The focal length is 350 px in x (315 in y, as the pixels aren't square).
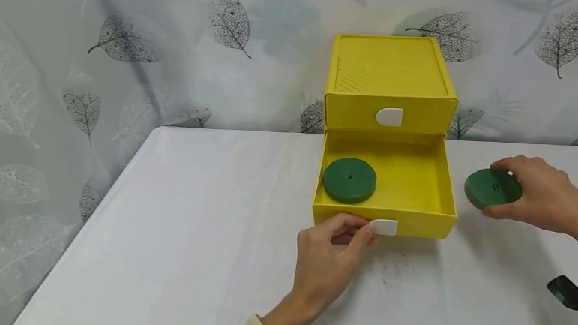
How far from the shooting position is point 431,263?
0.525 metres

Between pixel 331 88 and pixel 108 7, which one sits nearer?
pixel 331 88

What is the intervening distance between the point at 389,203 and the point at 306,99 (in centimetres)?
33.8

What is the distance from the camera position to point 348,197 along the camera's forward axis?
526mm

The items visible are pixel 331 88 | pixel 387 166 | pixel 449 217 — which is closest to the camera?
pixel 449 217

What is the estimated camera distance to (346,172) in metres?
0.540

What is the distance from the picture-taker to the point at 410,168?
55.6cm

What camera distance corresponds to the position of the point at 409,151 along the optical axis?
578 millimetres

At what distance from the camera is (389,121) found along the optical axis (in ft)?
1.624

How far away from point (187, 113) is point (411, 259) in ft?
1.784

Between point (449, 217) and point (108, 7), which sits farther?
point (108, 7)

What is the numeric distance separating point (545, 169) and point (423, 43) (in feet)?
1.000

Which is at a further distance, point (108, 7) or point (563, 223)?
point (108, 7)

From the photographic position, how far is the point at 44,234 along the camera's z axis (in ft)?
1.883

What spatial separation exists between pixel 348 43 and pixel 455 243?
0.406 meters

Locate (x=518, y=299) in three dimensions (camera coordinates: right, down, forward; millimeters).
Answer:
(317, 211, 471)

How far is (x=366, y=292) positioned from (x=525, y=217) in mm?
240

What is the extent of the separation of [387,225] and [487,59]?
0.417m

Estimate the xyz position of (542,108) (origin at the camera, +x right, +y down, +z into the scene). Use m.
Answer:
(0.503, -0.116, 0.638)

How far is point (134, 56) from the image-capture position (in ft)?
2.235

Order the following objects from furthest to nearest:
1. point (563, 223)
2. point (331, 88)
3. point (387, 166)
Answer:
point (387, 166)
point (331, 88)
point (563, 223)

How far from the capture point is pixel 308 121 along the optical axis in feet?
2.608

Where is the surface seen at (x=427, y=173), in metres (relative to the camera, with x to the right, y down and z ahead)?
(0.221, 0.020, 0.545)
